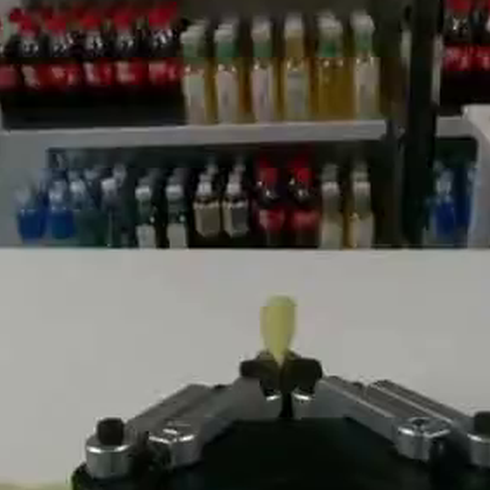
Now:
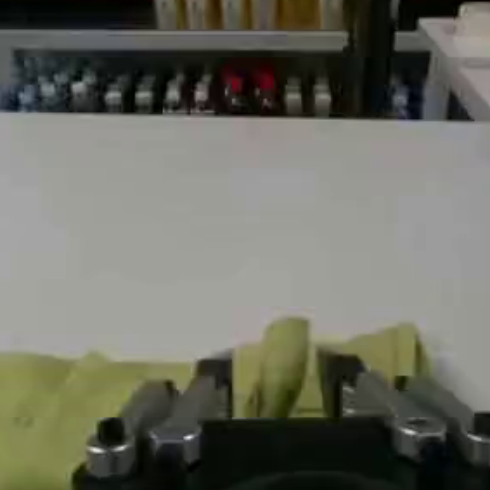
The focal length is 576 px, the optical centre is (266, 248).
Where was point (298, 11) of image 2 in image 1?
[332, 100]
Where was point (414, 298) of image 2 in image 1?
out of view
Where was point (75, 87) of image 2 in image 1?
[105, 184]
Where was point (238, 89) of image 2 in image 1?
[271, 180]
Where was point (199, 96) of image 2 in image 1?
[232, 188]
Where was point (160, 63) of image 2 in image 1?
[191, 154]
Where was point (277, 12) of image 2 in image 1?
[311, 103]
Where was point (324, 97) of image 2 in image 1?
[363, 186]
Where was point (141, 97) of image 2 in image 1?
[171, 192]
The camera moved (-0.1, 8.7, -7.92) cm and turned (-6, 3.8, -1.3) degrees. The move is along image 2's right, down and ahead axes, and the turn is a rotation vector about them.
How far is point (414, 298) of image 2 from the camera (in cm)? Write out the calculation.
Match in image 1: out of view, so can't triangulate
Depth by eye ≈ 36.7 cm
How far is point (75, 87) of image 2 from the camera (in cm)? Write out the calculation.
Match in image 1: (105, 184)
Lens distortion: small
Without the rotation = (105, 184) rotated by (6, -3.8, 1.3) degrees = (62, 116)
Shift in y = 116 - 87 = 29 px
Pixels from centre = 116 - 248 = -132 px
Depth = (focal length × move down - pixels from centre × move ahead) / shift = (576 × 8.7 - (-132) × (-7.92)) / 29 = (5011.2 - 1045.44) / 29 = 3965.76 / 29 = 136.8 cm
